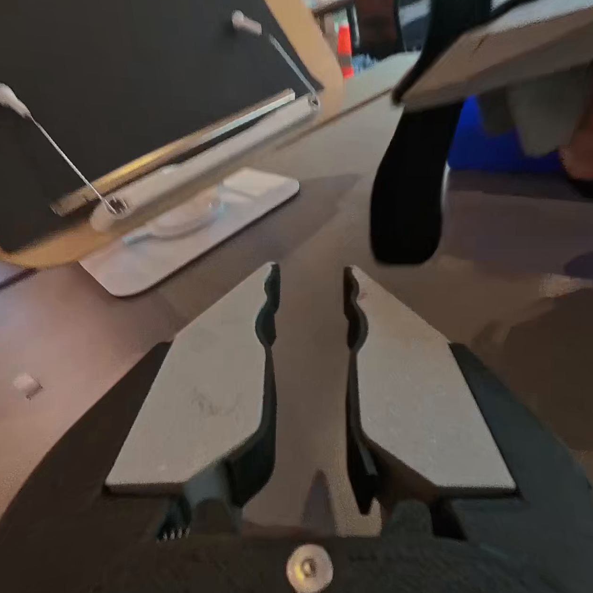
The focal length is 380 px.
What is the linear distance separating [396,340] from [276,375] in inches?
5.80

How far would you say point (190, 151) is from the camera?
289 mm

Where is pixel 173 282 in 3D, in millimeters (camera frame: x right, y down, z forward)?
(-107, -12, 341)

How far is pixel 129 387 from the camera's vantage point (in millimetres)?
83

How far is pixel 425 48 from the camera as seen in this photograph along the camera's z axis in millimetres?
141

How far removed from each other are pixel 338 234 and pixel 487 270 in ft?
0.42

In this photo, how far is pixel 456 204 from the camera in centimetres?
32.5

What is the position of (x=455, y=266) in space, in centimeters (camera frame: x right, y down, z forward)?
(11.3, -2.1, 26.4)

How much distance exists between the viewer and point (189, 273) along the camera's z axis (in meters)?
0.35

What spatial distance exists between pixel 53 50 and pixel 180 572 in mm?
319

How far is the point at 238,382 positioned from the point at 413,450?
0.04 m

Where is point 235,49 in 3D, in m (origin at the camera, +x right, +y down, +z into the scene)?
(-0.050, -0.204, 0.322)

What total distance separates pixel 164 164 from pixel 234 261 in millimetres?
98

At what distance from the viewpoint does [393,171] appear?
0.16 metres

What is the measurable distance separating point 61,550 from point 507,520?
0.07 metres

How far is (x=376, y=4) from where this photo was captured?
239.1 centimetres

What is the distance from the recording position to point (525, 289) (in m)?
0.23

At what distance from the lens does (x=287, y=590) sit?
0.156 feet
